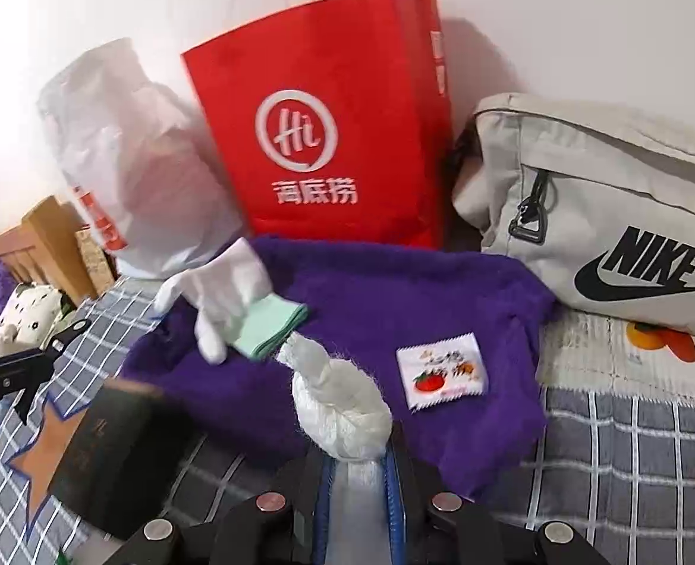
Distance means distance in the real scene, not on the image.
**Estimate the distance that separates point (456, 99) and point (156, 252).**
393 millimetres.

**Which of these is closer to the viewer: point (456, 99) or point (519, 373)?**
Point (519, 373).

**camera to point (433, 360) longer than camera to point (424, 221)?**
No.

